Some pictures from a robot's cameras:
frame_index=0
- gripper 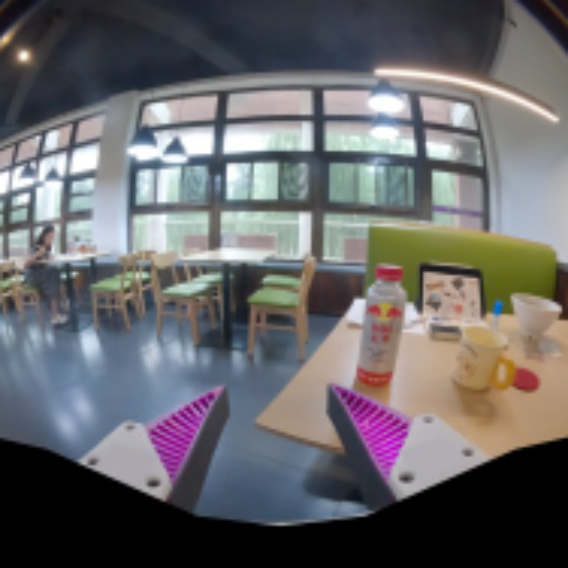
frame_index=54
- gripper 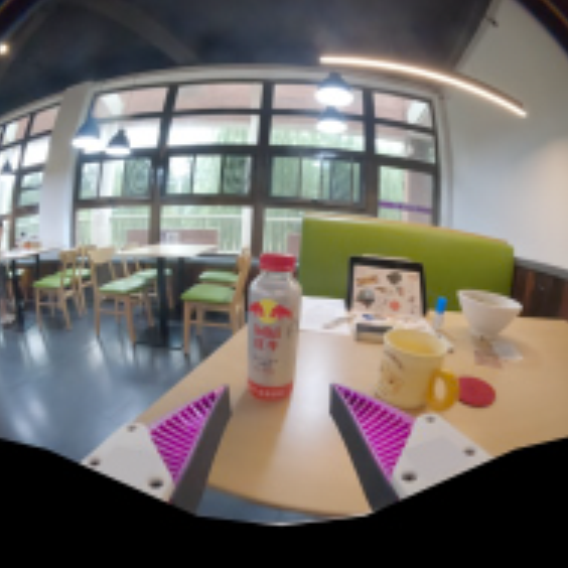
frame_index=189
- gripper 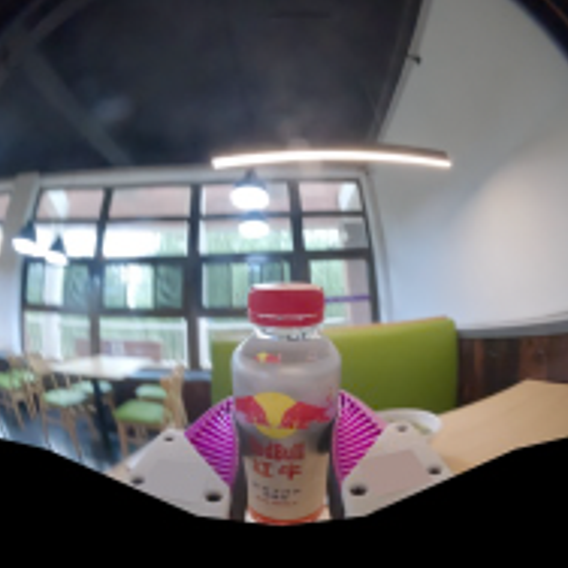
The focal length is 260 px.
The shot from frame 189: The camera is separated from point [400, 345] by 1.26 m.
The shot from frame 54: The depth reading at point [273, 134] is 2.88 m.
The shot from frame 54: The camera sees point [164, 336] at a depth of 2.12 m.
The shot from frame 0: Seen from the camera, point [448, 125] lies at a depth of 2.48 m.
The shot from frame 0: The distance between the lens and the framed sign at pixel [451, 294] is 0.75 m.
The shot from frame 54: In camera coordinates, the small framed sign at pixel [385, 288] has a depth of 0.77 m.
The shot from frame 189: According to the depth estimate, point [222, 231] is 3.27 m from the camera.
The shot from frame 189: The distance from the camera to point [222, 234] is 3.26 m.
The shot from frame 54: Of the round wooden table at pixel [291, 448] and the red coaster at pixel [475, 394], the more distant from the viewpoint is the red coaster.
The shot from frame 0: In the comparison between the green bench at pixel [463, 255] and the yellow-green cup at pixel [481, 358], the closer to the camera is the yellow-green cup.
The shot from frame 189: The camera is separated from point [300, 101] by 2.34 m.
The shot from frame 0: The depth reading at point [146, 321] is 2.73 m.
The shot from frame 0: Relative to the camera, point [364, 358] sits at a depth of 0.38 m.
